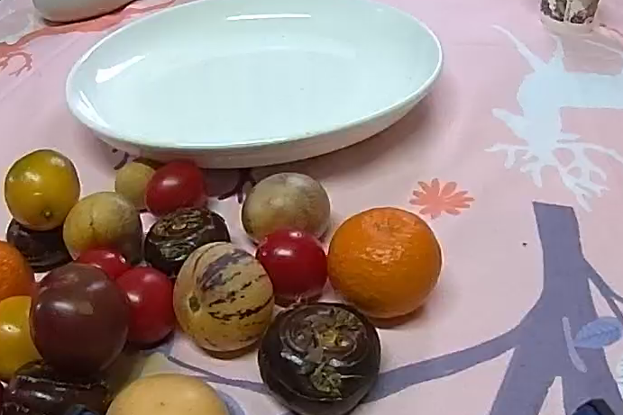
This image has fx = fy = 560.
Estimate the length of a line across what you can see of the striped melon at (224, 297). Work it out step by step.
True span ~ 4.2 cm
Edges: (194, 344), (253, 255)
Span in the image = sqrt((253 - 194)**2 + (344 - 255)**2) = 107 px
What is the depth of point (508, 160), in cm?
31.3
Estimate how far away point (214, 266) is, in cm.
20.3
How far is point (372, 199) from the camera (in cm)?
28.9
